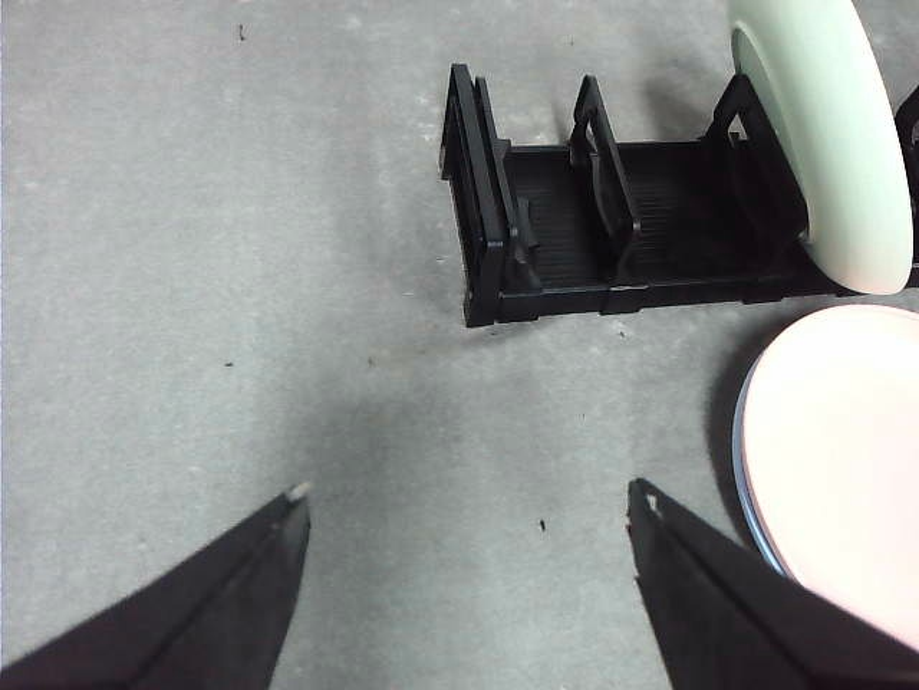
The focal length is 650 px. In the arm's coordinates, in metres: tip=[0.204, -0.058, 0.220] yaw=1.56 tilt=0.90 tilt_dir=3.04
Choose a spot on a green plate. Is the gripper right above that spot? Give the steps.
Green plate: pixel (833, 144)
Going straight down, the gripper lands at: (424, 639)
Gap right in the picture ≈ 0.158 m
Gap up in the picture ≈ 0.176 m
Picture right, in the arm's axes = (cos(yaw), sin(yaw)) = (cos(1.56), sin(1.56)) = (0.011, 1.000)
Picture up, in the arm's axes = (-sin(yaw), cos(yaw)) = (-1.000, 0.011)
Move = gap right × picture right + gap up × picture up = 0.158 × (0.011, 1.000) + 0.176 × (-1.000, 0.011) = (-0.174, 0.160) m
Target = tip + move = (0.204, -0.058) + (-0.174, 0.160) = (0.030, 0.102) m
Length of the move = √((-0.174)² + 0.160²) = 0.236 m
Lined up (within 0.02 m)? 0.236 ≥ 0.02, so no
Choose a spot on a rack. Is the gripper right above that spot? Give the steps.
Rack: pixel (575, 216)
Going straight down, the gripper lands at: (424, 639)
Gap right in the picture ≈ 0.084 m
Gap up in the picture ≈ 0.240 m
Picture right, in the arm's axes = (cos(yaw), sin(yaw)) = (cos(1.56), sin(1.56)) = (0.011, 1.000)
Picture up, in the arm's axes = (-sin(yaw), cos(yaw)) = (-1.000, 0.011)
Move = gap right × picture right + gap up × picture up = 0.084 × (0.011, 1.000) + 0.240 × (-1.000, 0.011) = (-0.239, 0.087) m
Target = tip + move = (0.204, -0.058) + (-0.239, 0.087) = (-0.035, 0.029) m
Length of the move = √((-0.239)² + 0.087²) = 0.254 m
Lined up (within 0.02 m)? 0.254 ≥ 0.02, so no
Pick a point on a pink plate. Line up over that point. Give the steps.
Pink plate: pixel (849, 447)
Going straight down, the gripper lands at: (424, 639)
Gap right in the picture ≈ 0.227 m
Gap up in the picture ≈ 0.097 m
Picture right, in the arm's axes = (cos(yaw), sin(yaw)) = (cos(1.56), sin(1.56)) = (0.011, 1.000)
Picture up, in the arm's axes = (-sin(yaw), cos(yaw)) = (-1.000, 0.011)
Move = gap right × picture right + gap up × picture up = 0.227 × (0.011, 1.000) + 0.097 × (-1.000, 0.011) = (-0.095, 0.228) m
Target = tip + move = (0.204, -0.058) + (-0.095, 0.228) = (0.109, 0.170) m
Length of the move = √((-0.095)² + 0.228²) = 0.247 m
Already lined up (within 0.02 m)? 0.247 ≥ 0.02, so no
